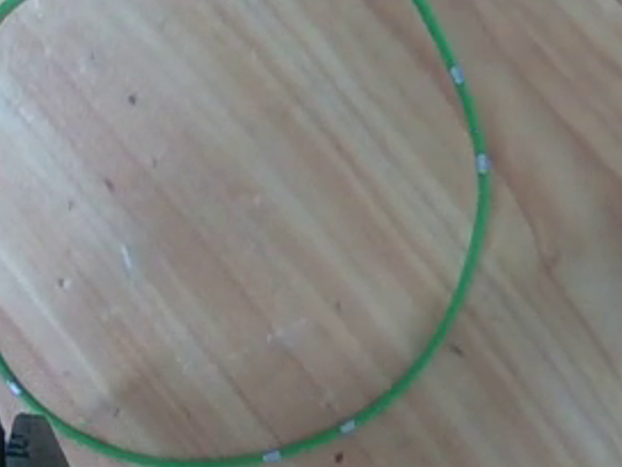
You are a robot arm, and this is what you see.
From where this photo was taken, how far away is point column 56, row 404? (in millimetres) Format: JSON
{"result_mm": 173}
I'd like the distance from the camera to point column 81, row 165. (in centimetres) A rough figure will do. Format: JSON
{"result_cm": 17}
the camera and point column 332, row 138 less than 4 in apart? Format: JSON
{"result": false}
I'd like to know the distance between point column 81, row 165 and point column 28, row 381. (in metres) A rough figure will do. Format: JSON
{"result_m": 0.04}
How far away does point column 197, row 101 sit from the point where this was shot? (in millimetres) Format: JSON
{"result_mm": 168}
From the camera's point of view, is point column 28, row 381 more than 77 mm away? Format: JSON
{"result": true}
